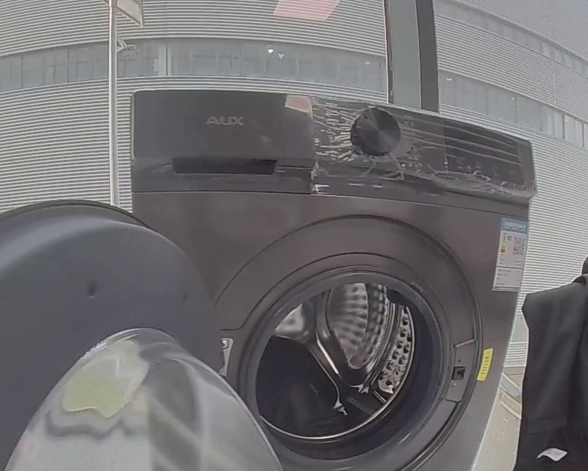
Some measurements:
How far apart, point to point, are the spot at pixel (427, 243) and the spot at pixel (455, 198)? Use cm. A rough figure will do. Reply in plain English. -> Approximately 7 cm.
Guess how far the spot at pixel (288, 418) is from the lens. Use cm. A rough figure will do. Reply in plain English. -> 66 cm, roughly.
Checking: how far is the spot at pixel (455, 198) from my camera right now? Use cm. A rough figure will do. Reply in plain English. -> I'd say 53 cm.
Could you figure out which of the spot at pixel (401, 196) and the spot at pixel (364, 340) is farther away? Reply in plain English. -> The farther one is the spot at pixel (364, 340).
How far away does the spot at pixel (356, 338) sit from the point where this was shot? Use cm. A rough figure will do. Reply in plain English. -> Depth: 85 cm.
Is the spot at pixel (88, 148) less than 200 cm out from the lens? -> Yes.
